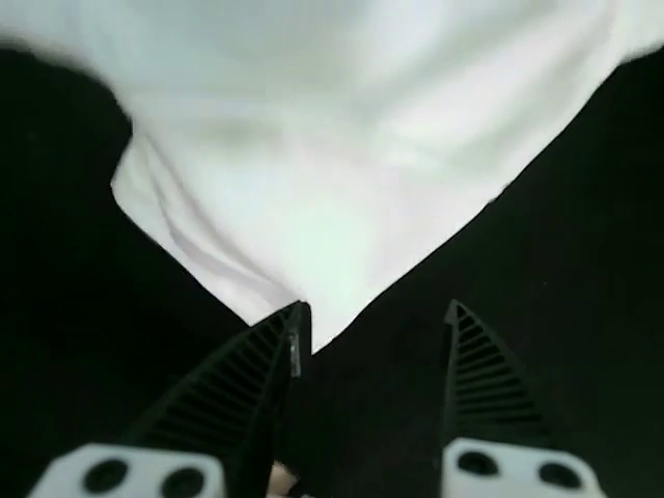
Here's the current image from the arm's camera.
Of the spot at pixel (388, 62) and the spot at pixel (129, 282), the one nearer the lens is the spot at pixel (388, 62).
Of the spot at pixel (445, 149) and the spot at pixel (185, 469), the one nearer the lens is the spot at pixel (185, 469).
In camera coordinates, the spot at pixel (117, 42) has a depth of 18cm.
